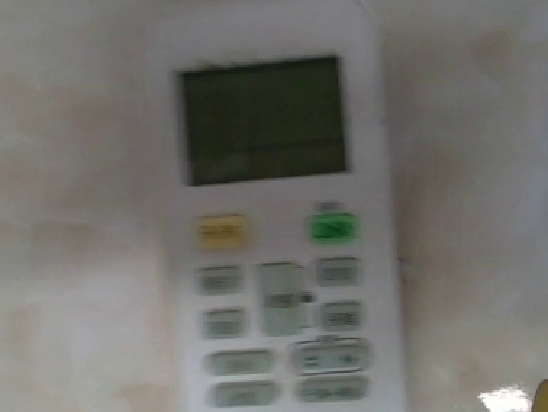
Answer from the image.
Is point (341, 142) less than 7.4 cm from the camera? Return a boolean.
False
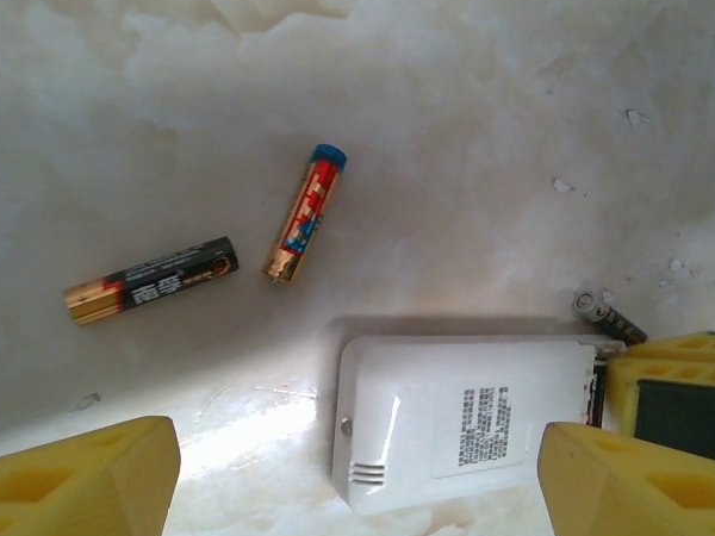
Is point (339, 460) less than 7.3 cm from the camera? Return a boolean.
False
